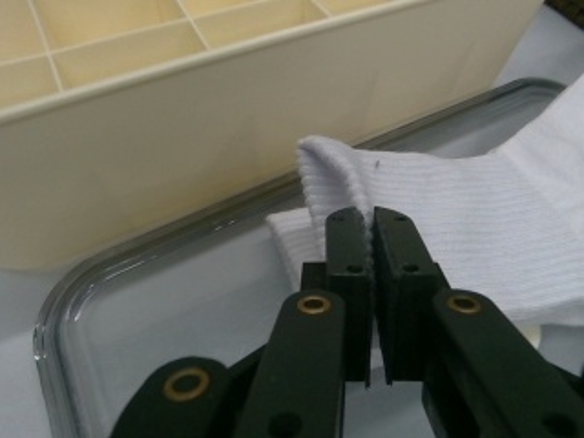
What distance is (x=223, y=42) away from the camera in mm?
191

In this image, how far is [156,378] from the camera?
0.06 metres

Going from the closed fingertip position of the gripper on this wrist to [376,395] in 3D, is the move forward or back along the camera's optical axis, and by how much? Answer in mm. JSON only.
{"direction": "forward", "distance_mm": 25}

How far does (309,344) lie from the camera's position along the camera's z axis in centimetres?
6.3

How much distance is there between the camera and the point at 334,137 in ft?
0.61

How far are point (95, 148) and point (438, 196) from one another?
0.12 meters

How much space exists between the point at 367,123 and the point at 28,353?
16.6cm

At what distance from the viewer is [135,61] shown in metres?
0.18

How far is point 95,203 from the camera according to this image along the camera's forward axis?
146 mm

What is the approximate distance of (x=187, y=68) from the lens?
0.12 m

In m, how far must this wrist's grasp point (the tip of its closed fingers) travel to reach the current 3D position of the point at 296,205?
0.07

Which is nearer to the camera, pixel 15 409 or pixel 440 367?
pixel 440 367

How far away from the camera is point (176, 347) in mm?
150

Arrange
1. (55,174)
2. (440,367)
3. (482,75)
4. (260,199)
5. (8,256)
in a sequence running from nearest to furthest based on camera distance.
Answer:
(440,367), (55,174), (8,256), (260,199), (482,75)

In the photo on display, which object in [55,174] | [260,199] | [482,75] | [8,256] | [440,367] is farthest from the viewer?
[482,75]

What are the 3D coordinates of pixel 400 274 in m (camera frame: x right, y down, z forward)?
(0.022, 0.011, 0.077)

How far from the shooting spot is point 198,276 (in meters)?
0.17

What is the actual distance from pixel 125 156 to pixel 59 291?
65mm

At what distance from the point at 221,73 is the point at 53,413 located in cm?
12.5

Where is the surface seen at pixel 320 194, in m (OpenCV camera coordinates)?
(0.010, -0.009, 0.138)

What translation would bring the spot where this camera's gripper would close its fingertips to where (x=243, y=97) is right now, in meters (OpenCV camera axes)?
(-0.036, -0.049, 0.027)

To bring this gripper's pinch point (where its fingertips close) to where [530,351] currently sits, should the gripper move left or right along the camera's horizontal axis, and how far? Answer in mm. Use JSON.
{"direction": "right", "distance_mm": 17}

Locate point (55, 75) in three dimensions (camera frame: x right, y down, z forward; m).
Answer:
(-0.088, -0.053, 0.154)

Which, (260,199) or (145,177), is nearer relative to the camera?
(145,177)

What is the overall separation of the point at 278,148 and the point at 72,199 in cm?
7.9

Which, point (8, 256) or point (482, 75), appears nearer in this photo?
point (8, 256)

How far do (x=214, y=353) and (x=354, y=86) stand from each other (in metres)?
0.12
